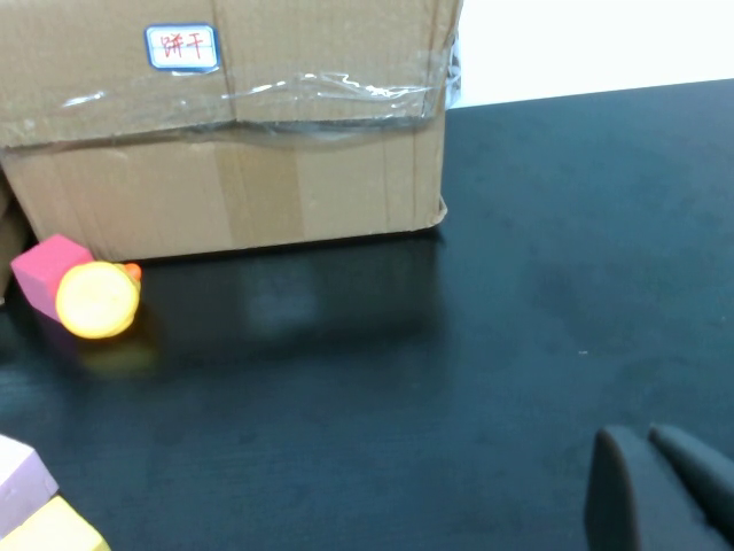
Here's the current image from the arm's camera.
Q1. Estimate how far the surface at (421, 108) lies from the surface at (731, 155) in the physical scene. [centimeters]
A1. 30.1 centimeters

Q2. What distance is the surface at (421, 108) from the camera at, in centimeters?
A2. 42.2 centimeters

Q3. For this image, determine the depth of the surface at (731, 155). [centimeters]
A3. 56.9 centimeters

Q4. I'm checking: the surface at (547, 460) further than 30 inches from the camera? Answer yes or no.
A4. No

